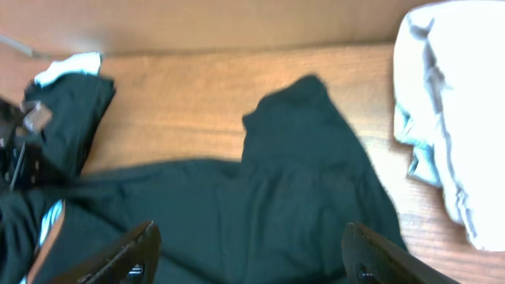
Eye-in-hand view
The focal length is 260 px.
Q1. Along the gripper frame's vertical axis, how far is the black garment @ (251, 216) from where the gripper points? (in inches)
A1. down: 7.7 in

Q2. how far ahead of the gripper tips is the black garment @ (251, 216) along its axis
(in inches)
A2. 9.3 in

